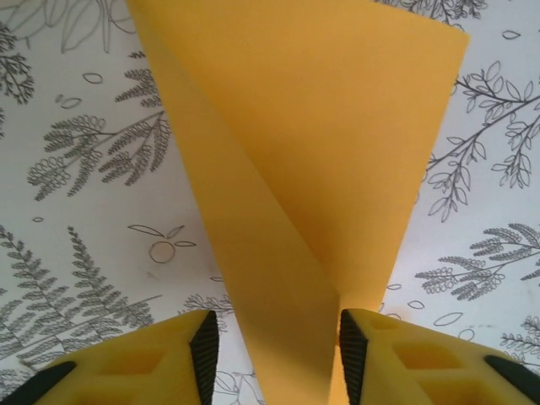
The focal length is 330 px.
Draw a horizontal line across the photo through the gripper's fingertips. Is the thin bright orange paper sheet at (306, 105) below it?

no

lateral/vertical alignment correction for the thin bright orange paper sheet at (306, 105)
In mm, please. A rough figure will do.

8mm to the right, 55mm up

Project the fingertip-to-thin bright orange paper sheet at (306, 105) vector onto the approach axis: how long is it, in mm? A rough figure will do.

33mm

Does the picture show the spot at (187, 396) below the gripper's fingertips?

yes

